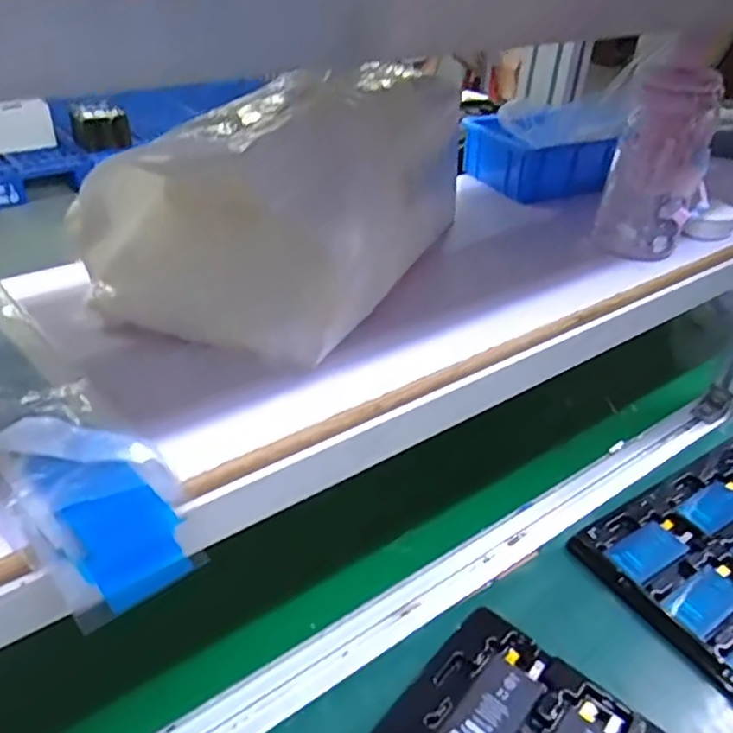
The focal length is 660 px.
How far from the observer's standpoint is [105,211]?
0.496 m

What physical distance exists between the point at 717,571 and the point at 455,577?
0.243 m

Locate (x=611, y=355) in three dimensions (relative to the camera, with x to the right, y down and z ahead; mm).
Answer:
(293, -13, 792)

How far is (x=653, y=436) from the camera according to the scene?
0.779 meters

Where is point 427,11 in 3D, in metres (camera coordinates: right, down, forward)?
(0.084, -0.491, 0.916)

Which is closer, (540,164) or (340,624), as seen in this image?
(340,624)

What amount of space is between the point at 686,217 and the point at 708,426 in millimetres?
318

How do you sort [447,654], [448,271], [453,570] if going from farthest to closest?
[448,271], [453,570], [447,654]

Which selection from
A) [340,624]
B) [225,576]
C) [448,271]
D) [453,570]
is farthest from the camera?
[225,576]

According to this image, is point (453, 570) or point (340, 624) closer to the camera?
point (340, 624)

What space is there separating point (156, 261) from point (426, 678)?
36.2 cm

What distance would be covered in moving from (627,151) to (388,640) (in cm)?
47.4

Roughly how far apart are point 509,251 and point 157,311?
1.253 ft

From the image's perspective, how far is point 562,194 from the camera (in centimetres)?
71.6

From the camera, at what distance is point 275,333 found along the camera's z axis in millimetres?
461

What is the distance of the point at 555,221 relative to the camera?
27.52 inches

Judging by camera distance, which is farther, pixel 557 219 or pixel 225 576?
pixel 225 576

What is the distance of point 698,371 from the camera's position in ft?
2.595

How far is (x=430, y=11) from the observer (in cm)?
91.7

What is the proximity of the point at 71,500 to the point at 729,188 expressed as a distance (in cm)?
101.6

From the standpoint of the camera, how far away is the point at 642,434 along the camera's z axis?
778mm

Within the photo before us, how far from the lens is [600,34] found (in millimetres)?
831

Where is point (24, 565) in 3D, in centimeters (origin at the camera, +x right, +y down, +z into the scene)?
(-16.8, 9.8, 32.6)
